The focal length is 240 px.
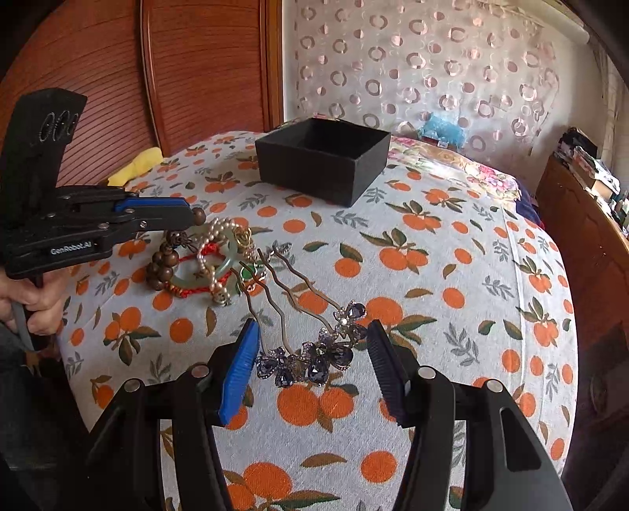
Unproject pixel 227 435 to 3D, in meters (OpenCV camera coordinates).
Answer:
(-0.051, 0.101, 0.111)

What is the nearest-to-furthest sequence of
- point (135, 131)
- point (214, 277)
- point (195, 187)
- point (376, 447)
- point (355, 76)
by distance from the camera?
point (376, 447), point (214, 277), point (195, 187), point (135, 131), point (355, 76)

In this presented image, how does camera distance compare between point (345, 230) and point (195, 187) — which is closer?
point (345, 230)

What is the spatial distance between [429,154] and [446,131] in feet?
2.543

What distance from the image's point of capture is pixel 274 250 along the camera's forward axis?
211 millimetres

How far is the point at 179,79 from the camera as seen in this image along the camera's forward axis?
2.129 feet

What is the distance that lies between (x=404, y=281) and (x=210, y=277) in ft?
0.505

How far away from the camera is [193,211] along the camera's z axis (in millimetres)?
165

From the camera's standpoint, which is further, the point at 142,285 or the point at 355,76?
the point at 355,76

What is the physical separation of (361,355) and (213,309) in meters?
0.112

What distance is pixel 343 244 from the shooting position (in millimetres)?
216

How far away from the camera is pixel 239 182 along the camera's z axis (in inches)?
11.61

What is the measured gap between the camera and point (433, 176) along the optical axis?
12.20 inches

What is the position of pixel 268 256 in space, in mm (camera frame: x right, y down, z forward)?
(-39, -7, 206)

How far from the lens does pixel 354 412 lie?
0.123 m

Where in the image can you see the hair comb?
(310,355)

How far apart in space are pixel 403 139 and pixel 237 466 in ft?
4.878

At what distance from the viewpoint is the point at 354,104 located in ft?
5.791
